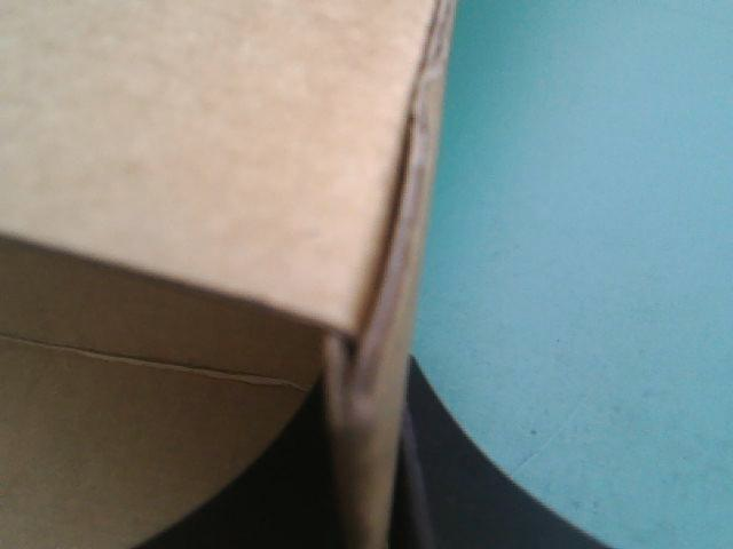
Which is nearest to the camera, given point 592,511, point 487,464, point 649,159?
point 487,464

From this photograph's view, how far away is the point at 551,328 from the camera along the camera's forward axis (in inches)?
9.20

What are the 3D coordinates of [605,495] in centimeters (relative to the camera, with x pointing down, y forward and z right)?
(8.9, 20.5, 8.6)

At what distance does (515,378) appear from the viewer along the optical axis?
22.6cm

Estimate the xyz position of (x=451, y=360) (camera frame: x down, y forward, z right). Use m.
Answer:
(0.046, 0.231, 0.035)

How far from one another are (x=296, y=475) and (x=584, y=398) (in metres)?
0.175

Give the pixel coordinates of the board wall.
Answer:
(367, 459)

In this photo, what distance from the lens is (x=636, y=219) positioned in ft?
0.831

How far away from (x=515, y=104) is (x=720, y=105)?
97 mm

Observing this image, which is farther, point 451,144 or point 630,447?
point 451,144

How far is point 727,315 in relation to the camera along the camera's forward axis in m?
0.231

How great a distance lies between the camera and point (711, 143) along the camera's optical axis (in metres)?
0.268

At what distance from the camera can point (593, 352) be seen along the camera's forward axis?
0.748 feet

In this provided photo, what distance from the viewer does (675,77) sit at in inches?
11.30

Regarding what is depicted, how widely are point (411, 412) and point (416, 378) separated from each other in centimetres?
1.3

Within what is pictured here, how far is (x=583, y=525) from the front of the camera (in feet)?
0.660

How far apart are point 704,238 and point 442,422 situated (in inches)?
8.20

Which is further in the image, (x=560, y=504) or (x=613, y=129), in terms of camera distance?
(x=613, y=129)
